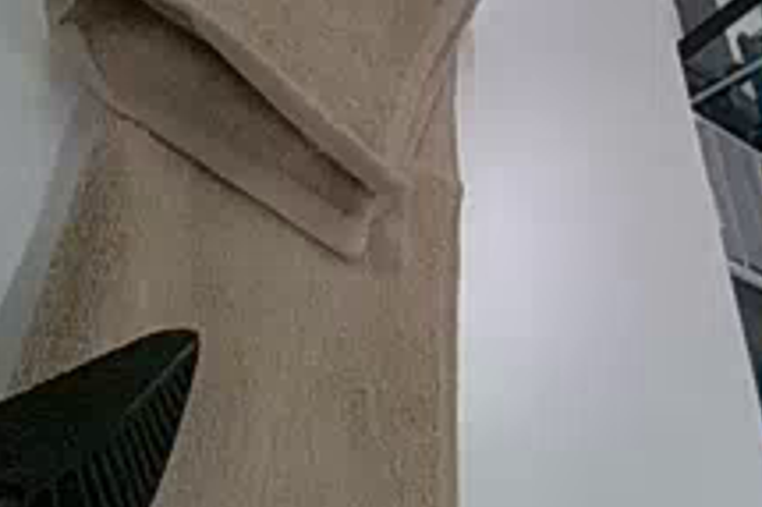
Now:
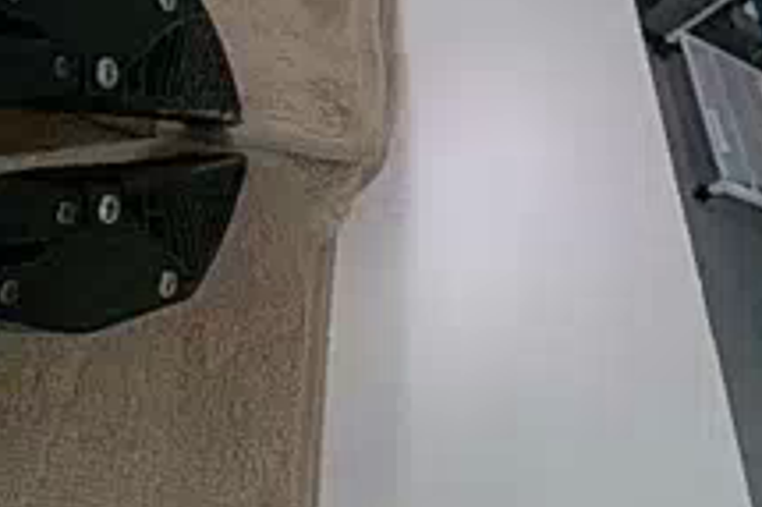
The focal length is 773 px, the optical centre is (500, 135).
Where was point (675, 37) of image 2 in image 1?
hidden
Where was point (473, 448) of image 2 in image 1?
out of view
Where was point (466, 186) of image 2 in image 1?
[566, 277]
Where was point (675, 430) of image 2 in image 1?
out of view
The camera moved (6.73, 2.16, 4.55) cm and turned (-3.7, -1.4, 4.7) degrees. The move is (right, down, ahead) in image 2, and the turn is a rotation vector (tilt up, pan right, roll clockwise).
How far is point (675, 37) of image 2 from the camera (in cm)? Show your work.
In image 1: hidden, so can't triangulate
Depth ≈ 225.2 cm
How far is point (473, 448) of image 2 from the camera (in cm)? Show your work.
In image 1: out of view, so can't triangulate
Depth ≈ 29.9 cm
